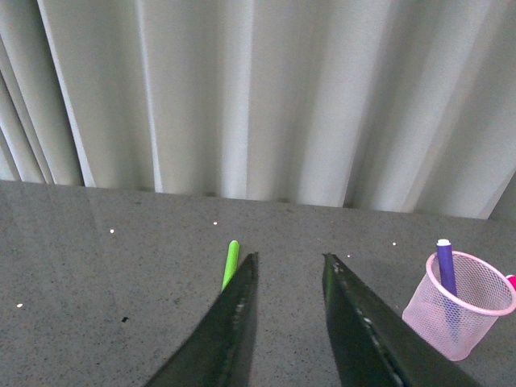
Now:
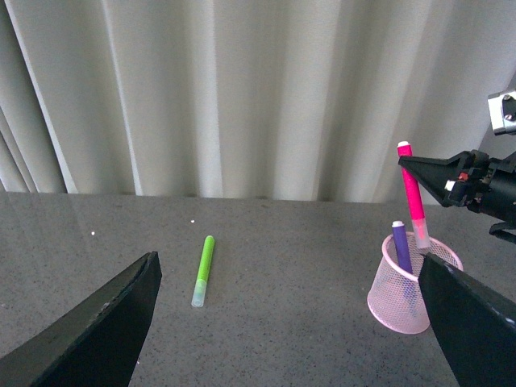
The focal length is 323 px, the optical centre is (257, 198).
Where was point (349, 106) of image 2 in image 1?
[386, 110]
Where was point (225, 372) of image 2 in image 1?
out of view
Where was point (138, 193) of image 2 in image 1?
[157, 190]
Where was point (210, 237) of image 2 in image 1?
[235, 242]
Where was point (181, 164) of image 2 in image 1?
[203, 162]
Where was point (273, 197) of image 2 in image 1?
[298, 202]
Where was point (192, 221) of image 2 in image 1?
[214, 223]
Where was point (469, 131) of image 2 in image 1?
[512, 143]
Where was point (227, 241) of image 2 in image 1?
[252, 247]
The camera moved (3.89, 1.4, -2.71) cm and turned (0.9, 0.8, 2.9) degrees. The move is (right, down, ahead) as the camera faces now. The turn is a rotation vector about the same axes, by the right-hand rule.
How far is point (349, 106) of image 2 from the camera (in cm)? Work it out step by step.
In image 1: (386, 110)
Lens distortion: small
Corrected for the turn = (386, 110) rotated by (-0.9, -0.8, -2.9) degrees = (376, 110)
Disparity in x = 376 − 349 = 27 px
Pixels from centre = 376 − 257 = 119 px
Depth = (focal length × move right − pixels from centre × move ahead) ÷ disparity = (323 × 3.89 − 119 × (-2.71)) ÷ 27 = (1256.47 − (-322.49)) ÷ 27 = 1578.96 ÷ 27 = 58.5 cm
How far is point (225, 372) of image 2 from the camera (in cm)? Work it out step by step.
In image 1: out of view, so can't triangulate
Depth ≈ 34.7 cm
